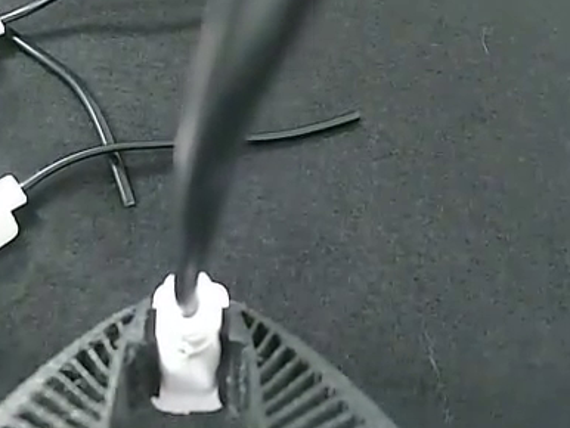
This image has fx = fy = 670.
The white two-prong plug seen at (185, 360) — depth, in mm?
Roughly 119 millimeters.
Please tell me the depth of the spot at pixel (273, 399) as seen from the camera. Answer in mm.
Approximately 102 millimeters.
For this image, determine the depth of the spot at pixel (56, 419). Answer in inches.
Depth: 3.6 inches.
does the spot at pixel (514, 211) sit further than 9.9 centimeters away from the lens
Yes.
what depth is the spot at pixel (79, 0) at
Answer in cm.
The spot at pixel (79, 0) sits about 28.5 centimeters away.
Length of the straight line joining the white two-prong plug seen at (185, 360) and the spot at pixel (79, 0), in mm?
approx 216 millimeters
